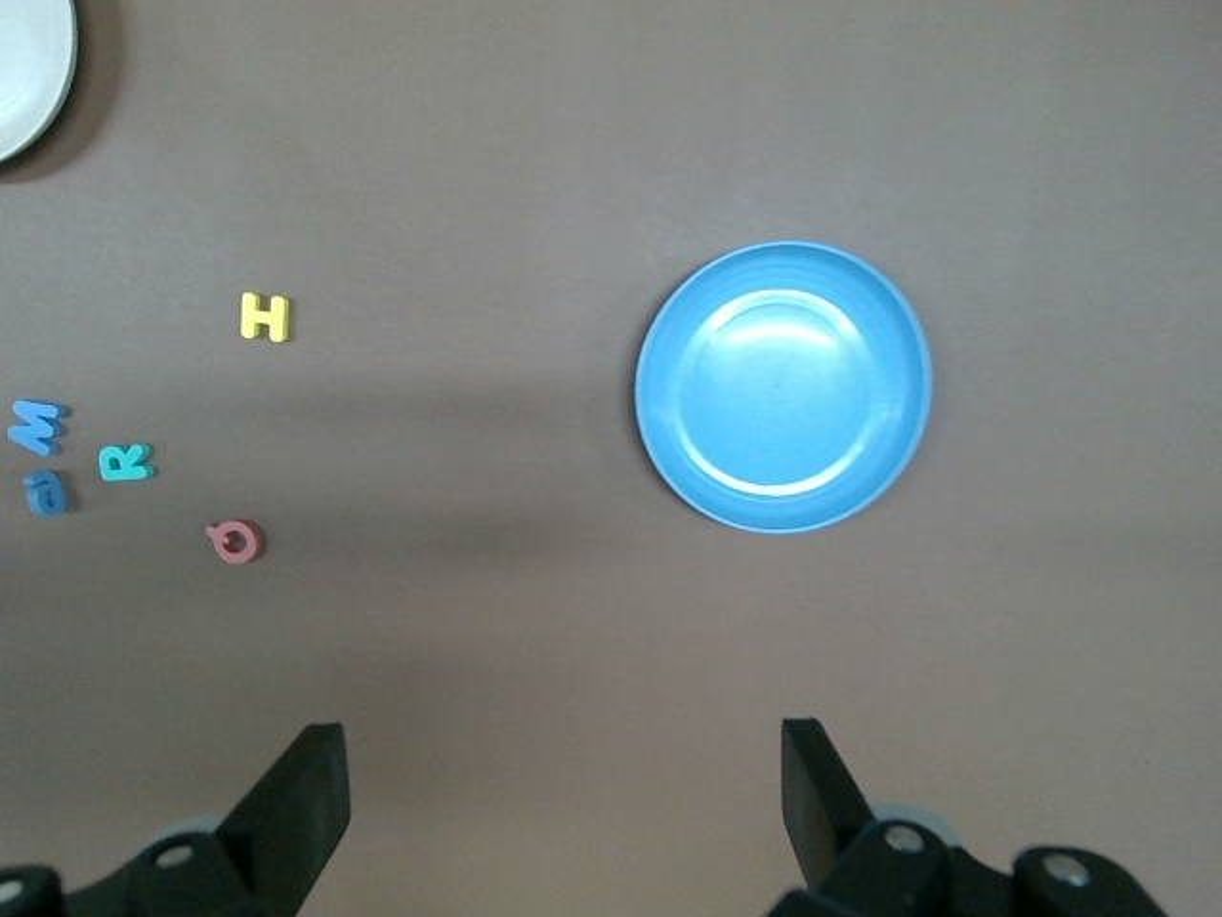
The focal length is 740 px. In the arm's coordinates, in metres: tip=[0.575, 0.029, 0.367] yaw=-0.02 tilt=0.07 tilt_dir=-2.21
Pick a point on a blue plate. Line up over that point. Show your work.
Blue plate: at (783, 388)
Spot straight below the gripper: (616, 454)
Offset right in the picture ≈ 0.117 m
Offset up in the picture ≈ 0.046 m
Picture right, in the arm's axes = (cos(yaw), sin(yaw)) = (cos(-0.02), sin(-0.02)) = (1.000, -0.020)
Picture up, in the arm's axes = (-sin(yaw), cos(yaw)) = (0.020, 1.000)
Move = offset right · picture right + offset up · picture up = 0.117 · (1.000, -0.020) + 0.046 · (0.020, 1.000) = (0.118, 0.044) m
New position = tip + move = (0.575, 0.029) + (0.118, 0.044) = (0.693, 0.073) m
Length of the move = √(0.118² + 0.044²) = 0.126 m
Already lined up (within 0.02 m)? 0.126 ≥ 0.02, so no
